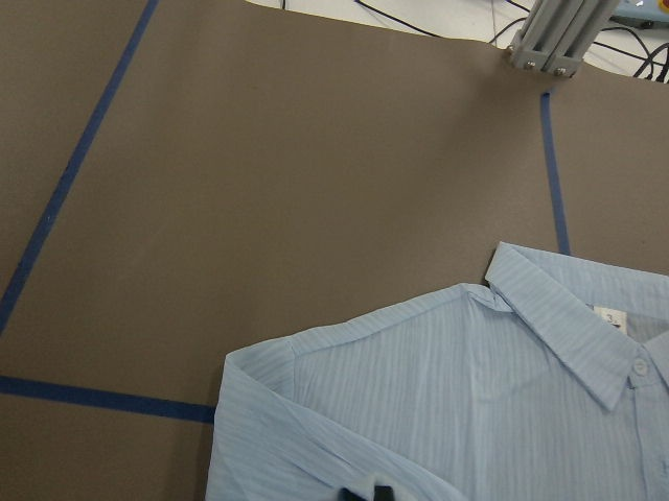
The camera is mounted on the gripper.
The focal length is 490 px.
- Does the surface at x=216, y=125 or the surface at x=134, y=383 sit farther from the camera?
= surface at x=216, y=125
- Looking at this photo, what's the depth of the surface at x=571, y=267, in centimeters? Just the number.
= 38.8
- Which object, the surface at x=261, y=229 or the surface at x=181, y=31, has more distance to the camera?
= surface at x=181, y=31
- Camera-to-surface at x=641, y=79 range, in centimeters? Just the number.
= 51.6
- How far off is the surface at x=541, y=198 from whoever took this picture, in centimeters? Just the number.
= 42.1
- What is the distance between the surface at x=541, y=198 and the surface at x=261, y=229, measured point to point, in centimeters? Just the number.
= 24.2
